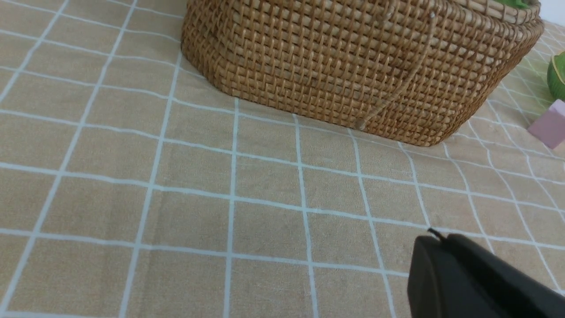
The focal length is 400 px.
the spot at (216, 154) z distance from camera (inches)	10.7
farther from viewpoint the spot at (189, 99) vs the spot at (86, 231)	spot at (189, 99)
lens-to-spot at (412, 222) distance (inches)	11.4
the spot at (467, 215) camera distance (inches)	12.5
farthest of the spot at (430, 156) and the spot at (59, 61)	spot at (430, 156)
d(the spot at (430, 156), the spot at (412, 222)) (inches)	3.6
